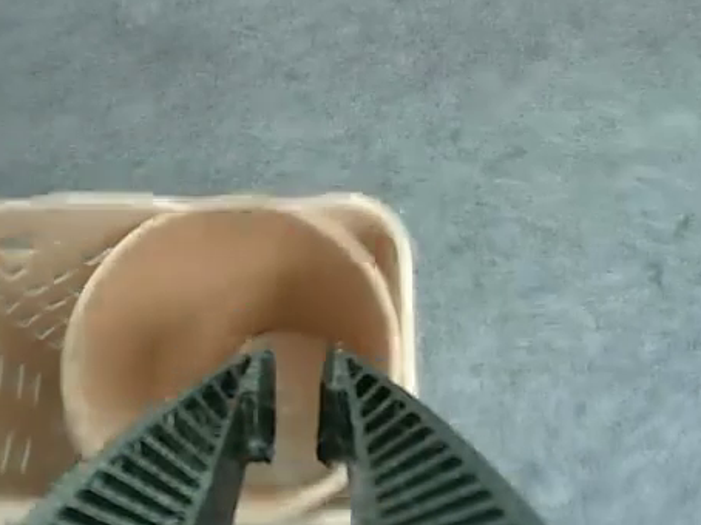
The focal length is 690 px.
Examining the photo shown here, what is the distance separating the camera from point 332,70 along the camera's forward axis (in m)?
0.375

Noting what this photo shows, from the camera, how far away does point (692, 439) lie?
0.302 metres

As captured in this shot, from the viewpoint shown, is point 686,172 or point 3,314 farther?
point 686,172

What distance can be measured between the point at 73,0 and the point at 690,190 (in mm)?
350

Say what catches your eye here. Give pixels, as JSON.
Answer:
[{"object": "paper cup", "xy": [213, 308]}]

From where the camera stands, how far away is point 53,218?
178 mm

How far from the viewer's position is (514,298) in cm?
32.6

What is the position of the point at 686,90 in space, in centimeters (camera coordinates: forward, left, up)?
(36.9, -17.5, 9.0)

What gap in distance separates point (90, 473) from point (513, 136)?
1.006 ft

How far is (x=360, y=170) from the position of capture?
35.1 cm

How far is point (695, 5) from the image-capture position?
1.280 ft

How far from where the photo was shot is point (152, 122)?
1.190 feet

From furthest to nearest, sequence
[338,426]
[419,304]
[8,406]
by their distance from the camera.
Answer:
[419,304] → [8,406] → [338,426]

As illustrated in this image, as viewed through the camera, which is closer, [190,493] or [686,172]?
[190,493]

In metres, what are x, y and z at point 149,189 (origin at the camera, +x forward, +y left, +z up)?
(0.348, 0.102, 0.037)

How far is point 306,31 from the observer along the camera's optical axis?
1.263ft

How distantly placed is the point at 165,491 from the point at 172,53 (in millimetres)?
331

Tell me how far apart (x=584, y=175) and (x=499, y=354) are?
10.4 centimetres
